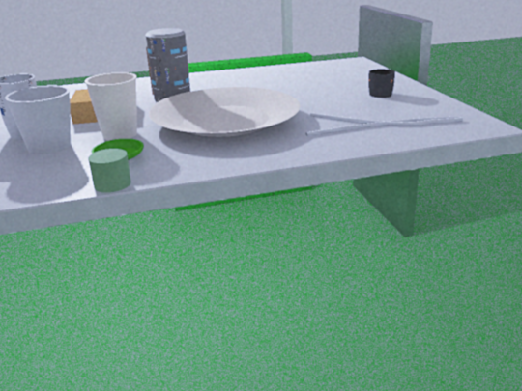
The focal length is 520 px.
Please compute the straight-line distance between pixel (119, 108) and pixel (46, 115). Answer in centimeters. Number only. 9.5
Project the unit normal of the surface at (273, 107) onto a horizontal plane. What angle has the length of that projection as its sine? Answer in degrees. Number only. 21
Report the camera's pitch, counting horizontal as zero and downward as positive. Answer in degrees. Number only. 27
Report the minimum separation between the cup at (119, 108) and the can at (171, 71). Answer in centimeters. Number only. 11.0
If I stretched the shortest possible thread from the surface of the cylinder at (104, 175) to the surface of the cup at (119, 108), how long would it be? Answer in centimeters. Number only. 12.4
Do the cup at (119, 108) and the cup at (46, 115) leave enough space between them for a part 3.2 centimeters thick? no
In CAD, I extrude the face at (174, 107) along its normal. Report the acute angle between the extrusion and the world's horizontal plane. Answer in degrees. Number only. 66
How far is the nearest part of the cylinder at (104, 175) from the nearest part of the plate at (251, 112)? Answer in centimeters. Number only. 11.2
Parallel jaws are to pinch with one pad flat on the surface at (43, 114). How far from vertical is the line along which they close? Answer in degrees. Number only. 81
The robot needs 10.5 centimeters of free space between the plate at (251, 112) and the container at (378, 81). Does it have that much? yes
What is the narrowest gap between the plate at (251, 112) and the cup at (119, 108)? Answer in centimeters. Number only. 1.8
